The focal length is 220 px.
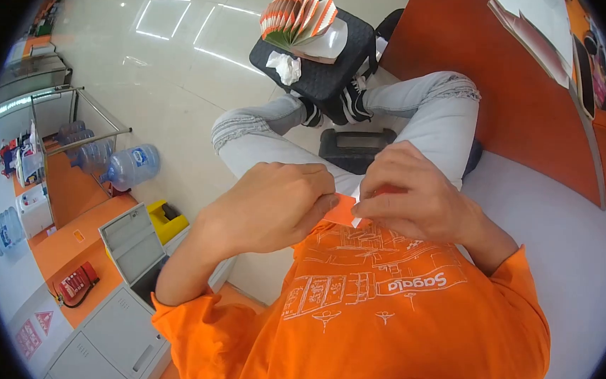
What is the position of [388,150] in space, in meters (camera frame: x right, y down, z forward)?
(0.086, -0.039, 0.203)

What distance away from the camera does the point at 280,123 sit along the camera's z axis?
2.027ft

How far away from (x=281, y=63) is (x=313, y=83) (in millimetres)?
101

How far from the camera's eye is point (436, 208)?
15.8cm

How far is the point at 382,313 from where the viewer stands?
19.2cm

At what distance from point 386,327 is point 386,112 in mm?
630

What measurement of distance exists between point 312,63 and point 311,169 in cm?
43.4

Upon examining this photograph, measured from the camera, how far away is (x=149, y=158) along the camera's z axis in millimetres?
1169

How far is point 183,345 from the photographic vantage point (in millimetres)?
181

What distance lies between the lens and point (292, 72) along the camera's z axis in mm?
507

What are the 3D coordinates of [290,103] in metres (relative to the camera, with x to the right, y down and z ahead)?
(-0.044, -0.286, 0.682)

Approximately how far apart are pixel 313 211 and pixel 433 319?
16.9 cm

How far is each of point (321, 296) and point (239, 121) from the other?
406 millimetres

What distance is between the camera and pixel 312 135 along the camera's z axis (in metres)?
1.037

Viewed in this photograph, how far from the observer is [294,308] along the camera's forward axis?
9.04 inches

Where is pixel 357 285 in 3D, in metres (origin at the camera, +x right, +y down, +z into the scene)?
(0.069, 0.122, 0.252)

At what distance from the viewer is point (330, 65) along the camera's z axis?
505 mm
